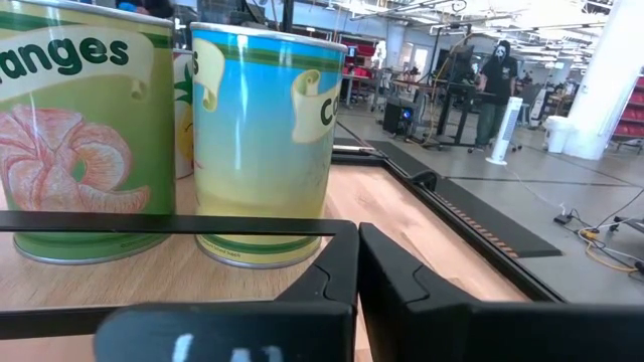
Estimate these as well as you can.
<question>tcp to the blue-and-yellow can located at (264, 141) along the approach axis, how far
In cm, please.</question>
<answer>Approximately 5.4 cm.</answer>
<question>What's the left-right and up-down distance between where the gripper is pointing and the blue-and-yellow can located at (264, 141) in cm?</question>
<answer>Move 3.9 cm left and 2.0 cm up to align with the blue-and-yellow can located at (264, 141).</answer>
